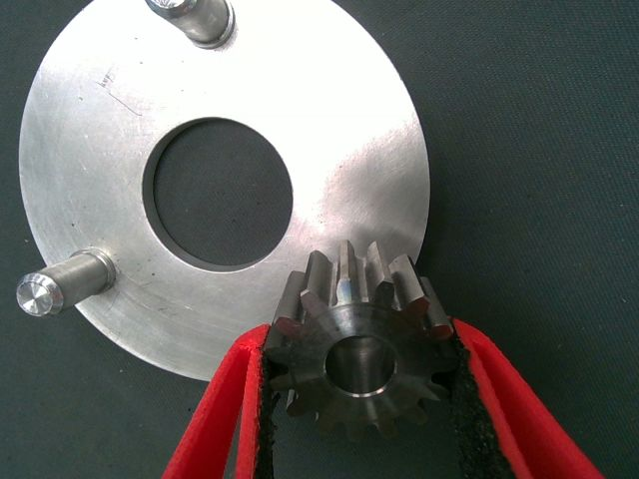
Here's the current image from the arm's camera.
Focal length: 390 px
In camera coordinates, point x=606, y=329 has a depth of 5 in.
The steel gear at x=358, y=344 sits 3 in from the camera.
Ranking point x=171, y=76 and point x=103, y=324 by depth, the farther comes out as point x=103, y=324.
The range from the camera to point x=420, y=441 is 6 in.
distance from the steel gear at x=358, y=344 to point x=103, y=324 is roughly 4 in
The camera sees point x=108, y=227 at a depth of 5 in.
The camera sees point x=258, y=281 at a depth of 5 in.
